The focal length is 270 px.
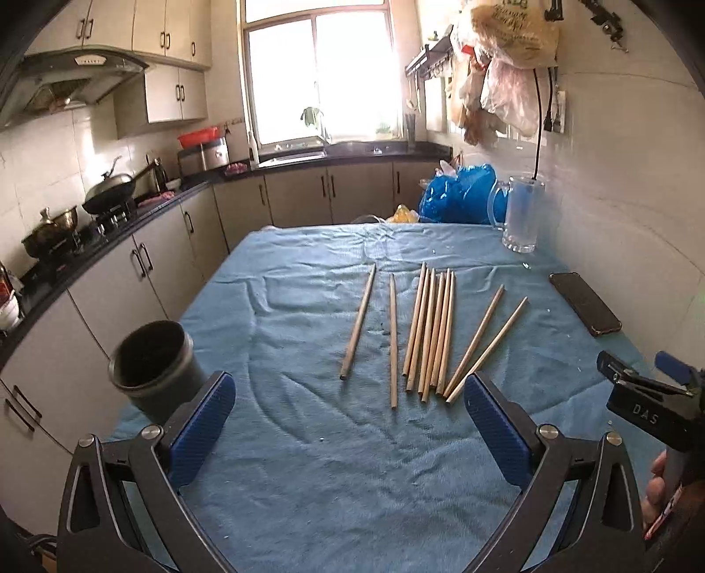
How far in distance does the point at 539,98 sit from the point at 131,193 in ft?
5.367

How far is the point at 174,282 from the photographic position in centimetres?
109.5

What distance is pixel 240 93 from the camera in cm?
149.9

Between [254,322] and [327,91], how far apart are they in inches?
78.23

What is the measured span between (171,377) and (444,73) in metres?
1.656

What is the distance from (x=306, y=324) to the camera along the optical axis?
0.342m

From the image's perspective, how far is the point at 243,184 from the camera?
1412 mm

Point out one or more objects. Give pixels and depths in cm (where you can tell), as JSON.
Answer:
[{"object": "black phone", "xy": [584, 302]}, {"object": "dark cylindrical holder", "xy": [154, 366], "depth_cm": 19.7}, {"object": "blue cloth", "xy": [309, 463], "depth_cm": 19.2}, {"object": "glass mug", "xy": [522, 216]}, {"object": "blue plastic bag", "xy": [458, 194], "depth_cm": 75.4}]

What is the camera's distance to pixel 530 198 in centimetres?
42.9

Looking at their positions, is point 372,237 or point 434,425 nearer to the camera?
point 434,425

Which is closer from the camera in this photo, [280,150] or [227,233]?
[227,233]

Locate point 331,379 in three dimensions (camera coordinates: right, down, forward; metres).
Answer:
(-0.019, 0.087, 0.269)

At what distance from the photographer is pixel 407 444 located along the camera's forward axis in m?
0.202

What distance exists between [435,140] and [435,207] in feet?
3.386

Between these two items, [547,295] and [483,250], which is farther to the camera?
[483,250]

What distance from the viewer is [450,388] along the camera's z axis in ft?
0.800

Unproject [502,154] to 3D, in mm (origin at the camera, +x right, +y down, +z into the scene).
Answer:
(554, -507, 768)

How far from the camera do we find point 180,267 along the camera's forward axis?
1.152m
